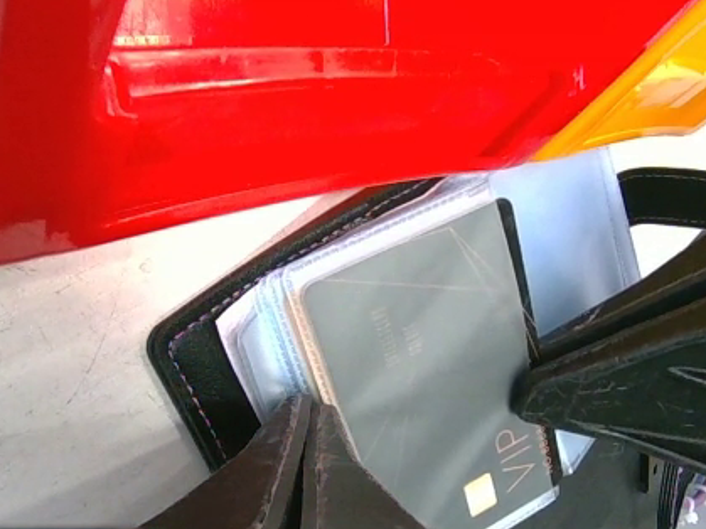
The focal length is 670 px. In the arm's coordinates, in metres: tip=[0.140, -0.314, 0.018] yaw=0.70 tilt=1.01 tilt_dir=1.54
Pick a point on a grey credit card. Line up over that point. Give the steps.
Grey credit card: at (422, 336)
Going straight down, the gripper lands at: (284, 408)
Offset right in the picture ≈ 0.026 m
Offset up in the picture ≈ 0.016 m
Picture right, in the arm's axes = (cos(yaw), sin(yaw)) = (cos(0.70), sin(0.70)) = (0.765, 0.644)
Picture up, in the arm's axes = (-sin(yaw), cos(yaw)) = (-0.644, 0.765)
Move = offset right * picture right + offset up * picture up = 0.026 * (0.765, 0.644) + 0.016 * (-0.644, 0.765) = (0.010, 0.029) m
Target = tip + move = (0.140, -0.314) + (0.010, 0.029) = (0.150, -0.285) m
Length of the move = sqrt(0.010^2 + 0.029^2) = 0.031 m
Already lined up (within 0.02 m)? 0.031 >= 0.02, so no
